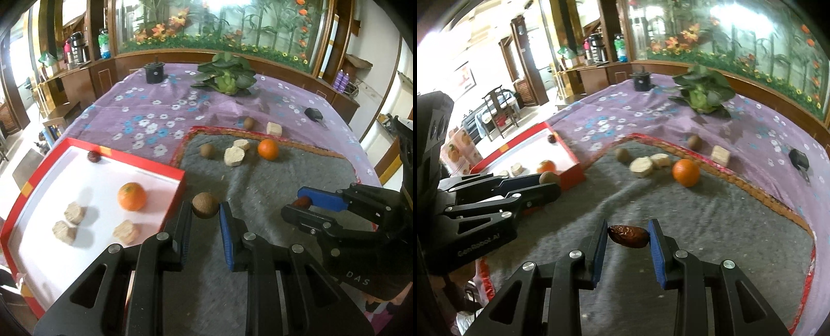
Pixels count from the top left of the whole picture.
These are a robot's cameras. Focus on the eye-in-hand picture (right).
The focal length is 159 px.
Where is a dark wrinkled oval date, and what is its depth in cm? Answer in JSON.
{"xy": [628, 240], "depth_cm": 11.0}
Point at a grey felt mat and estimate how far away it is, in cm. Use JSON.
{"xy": [701, 219], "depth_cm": 17.0}
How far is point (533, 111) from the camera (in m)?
2.943
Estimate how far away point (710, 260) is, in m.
0.138
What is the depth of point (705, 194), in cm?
18.9
